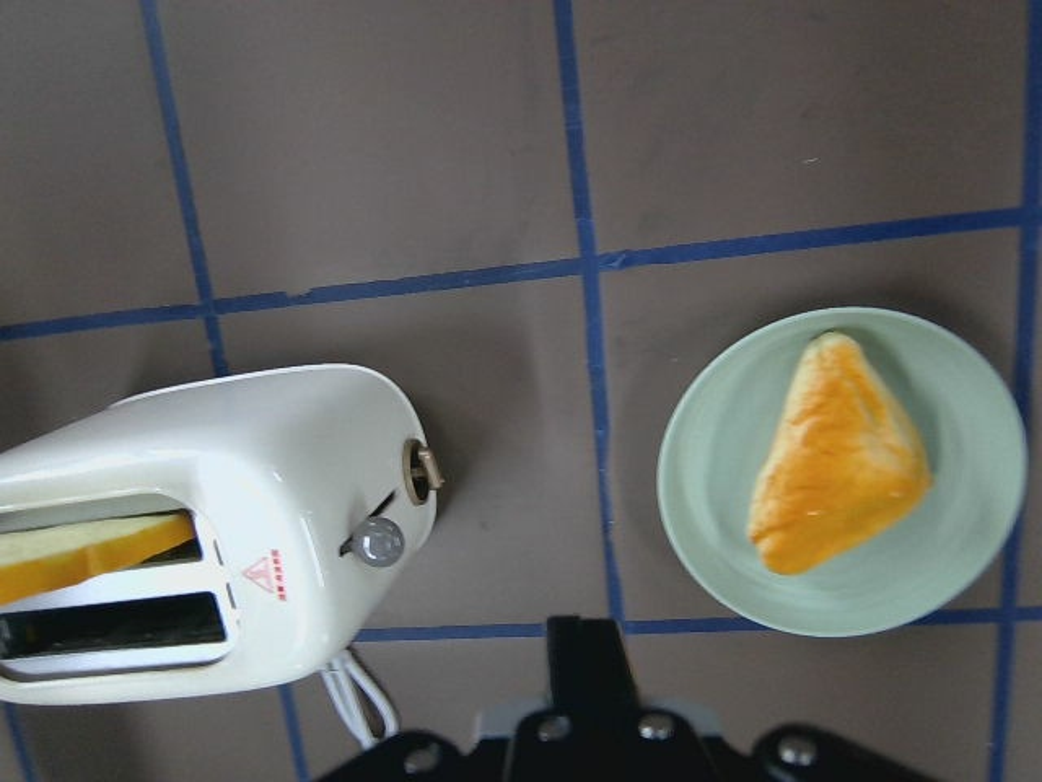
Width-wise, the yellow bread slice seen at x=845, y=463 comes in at 0.089 m.
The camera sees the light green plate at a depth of 0.449 m.
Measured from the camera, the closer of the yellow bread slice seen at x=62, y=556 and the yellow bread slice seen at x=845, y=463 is the yellow bread slice seen at x=62, y=556.
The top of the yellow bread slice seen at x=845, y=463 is 0.047 m above the table.
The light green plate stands 0.017 m high.
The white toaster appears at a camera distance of 0.336 m.
